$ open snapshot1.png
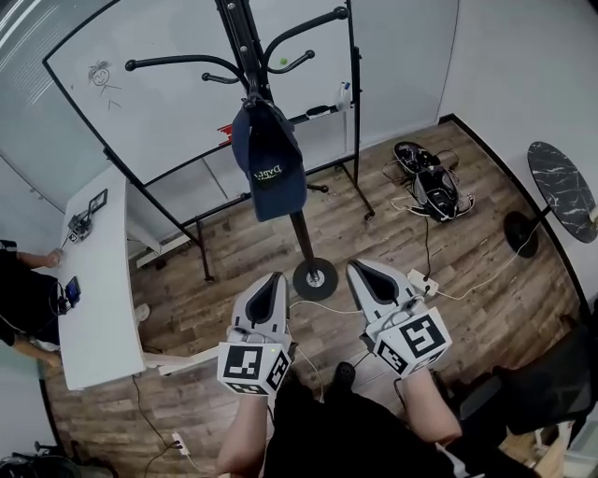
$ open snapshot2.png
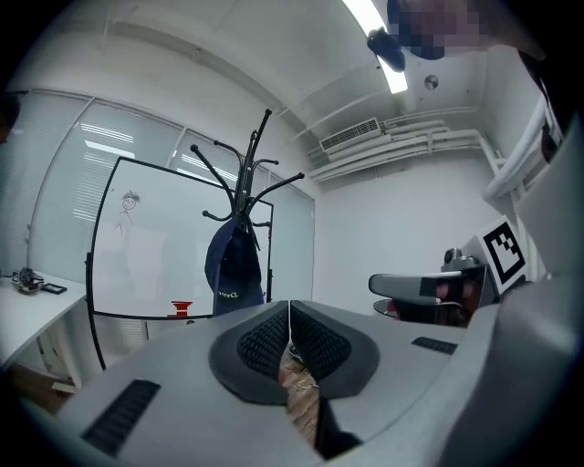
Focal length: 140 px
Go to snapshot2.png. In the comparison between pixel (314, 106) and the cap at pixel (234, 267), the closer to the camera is the cap at pixel (234, 267).
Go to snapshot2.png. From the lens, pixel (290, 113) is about 1.87 m away.
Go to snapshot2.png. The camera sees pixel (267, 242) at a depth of 1.14 m.
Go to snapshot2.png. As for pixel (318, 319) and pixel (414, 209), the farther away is pixel (414, 209).
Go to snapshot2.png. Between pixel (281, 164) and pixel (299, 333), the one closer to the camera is pixel (299, 333).
